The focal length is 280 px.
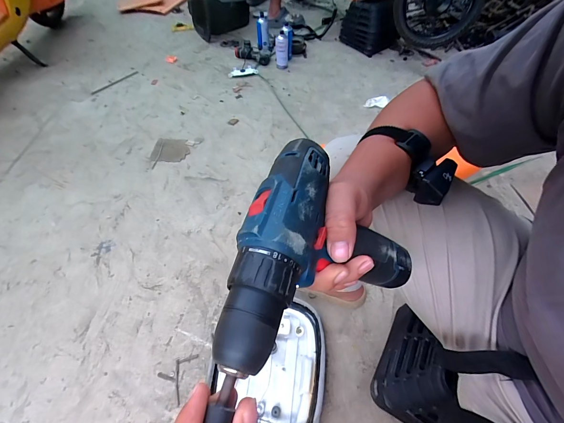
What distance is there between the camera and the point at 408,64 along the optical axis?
1496 millimetres

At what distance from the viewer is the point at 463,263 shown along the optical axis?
373 millimetres

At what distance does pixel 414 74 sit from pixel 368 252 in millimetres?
1509

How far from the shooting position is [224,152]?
1135mm

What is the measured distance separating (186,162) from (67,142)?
487 millimetres

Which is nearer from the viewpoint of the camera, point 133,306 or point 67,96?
point 133,306

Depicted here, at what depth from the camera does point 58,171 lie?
104.4cm

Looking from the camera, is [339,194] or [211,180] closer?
[339,194]

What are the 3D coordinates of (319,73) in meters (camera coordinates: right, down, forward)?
(0.189, -0.686, 1.394)

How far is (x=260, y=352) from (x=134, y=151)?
115.3 cm

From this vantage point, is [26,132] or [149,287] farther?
[26,132]

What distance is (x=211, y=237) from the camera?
932 millimetres

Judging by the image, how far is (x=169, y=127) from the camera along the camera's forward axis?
117.3 centimetres

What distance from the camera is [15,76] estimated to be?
52.10 inches

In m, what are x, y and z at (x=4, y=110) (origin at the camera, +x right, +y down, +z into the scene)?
(-1.170, -0.426, 1.180)

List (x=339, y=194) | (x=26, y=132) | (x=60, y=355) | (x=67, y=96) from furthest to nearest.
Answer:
(x=67, y=96), (x=26, y=132), (x=60, y=355), (x=339, y=194)

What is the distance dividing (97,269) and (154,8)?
1.40 m

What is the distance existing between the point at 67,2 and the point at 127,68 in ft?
1.93

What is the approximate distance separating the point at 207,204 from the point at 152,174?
25.9 centimetres

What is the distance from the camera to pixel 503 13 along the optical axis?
150.1 cm

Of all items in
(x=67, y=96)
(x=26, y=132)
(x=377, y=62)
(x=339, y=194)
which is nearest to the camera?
(x=339, y=194)

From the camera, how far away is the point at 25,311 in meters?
0.77

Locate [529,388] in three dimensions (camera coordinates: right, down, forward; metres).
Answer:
(0.266, 0.190, 0.301)
